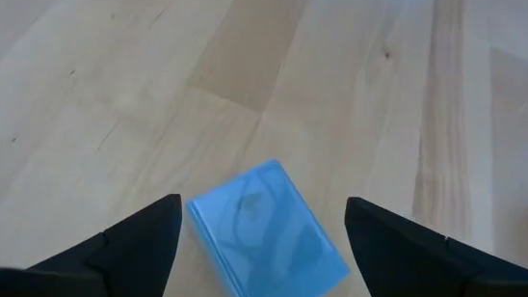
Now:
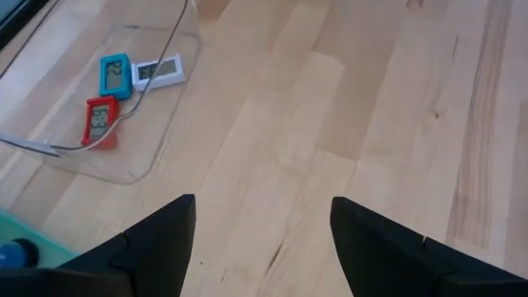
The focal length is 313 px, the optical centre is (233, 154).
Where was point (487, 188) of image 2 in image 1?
[460, 168]
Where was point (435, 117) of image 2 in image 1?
[384, 57]
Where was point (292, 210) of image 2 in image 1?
[124, 198]
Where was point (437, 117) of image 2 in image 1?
[388, 57]
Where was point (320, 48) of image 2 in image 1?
out of view
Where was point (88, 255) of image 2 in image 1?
on the gripper
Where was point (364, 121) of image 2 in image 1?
[279, 50]
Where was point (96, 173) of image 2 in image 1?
out of view
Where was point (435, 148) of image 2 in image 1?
[387, 101]
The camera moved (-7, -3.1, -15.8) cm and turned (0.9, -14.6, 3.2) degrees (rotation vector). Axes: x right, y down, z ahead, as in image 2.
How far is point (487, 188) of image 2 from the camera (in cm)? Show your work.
Same point in image 1: (460, 168)
Lens distortion: small
Corrected for the turn = (460, 168) rotated by (-0.9, 14.6, -3.2) degrees = (614, 159)
Shift in x = 614 − 487 = 127 px
Pixels from centre = 614 − 233 = 381 px
Depth = (focal length × move right − pixels from centre × move ahead) ÷ shift = (313 × (-7) − 381 × (-15.8)) ÷ 127 = (-2191 − (-6019.8)) ÷ 127 = 3828.8 ÷ 127 = 30.1 cm
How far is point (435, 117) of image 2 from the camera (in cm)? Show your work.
Same point in image 1: (384, 57)
Lens distortion: small
Corrected for the turn = (384, 57) rotated by (-0.9, 14.6, -3.2) degrees = (490, 33)
Shift in y = 33 − 117 = -84 px
Pixels from centre = 33 − 154 = -121 px
Depth = (focal length × move down − pixels from centre × move ahead) ÷ shift = (313 × (-3.1) − (-121) × (-15.8)) ÷ (-84) = (-970.3 − 1911.8) ÷ (-84) = -2882.1 ÷ (-84) = 34.3 cm
